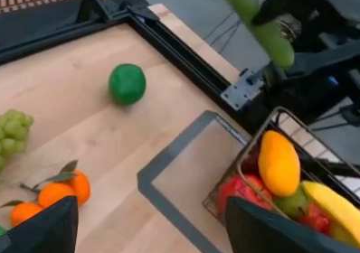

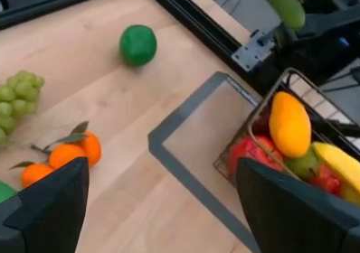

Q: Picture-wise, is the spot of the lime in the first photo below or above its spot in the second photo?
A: Below
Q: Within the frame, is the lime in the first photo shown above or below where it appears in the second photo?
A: Below
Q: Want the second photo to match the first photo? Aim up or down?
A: Up
